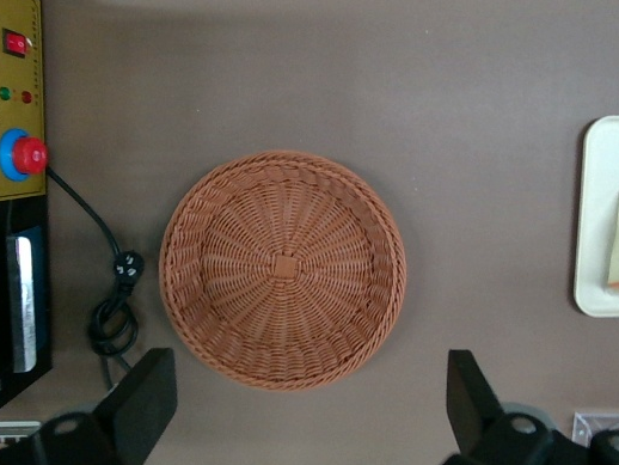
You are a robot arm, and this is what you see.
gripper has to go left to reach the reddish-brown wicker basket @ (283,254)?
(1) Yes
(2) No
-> (1) Yes
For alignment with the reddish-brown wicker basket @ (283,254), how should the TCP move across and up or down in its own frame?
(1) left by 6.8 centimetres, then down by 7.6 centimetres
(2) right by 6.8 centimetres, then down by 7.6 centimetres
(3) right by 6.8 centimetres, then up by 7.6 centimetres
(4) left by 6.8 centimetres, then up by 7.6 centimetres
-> (1) left by 6.8 centimetres, then down by 7.6 centimetres
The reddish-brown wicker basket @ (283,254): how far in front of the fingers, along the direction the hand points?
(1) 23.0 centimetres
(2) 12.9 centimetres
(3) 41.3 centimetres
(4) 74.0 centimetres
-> (3) 41.3 centimetres
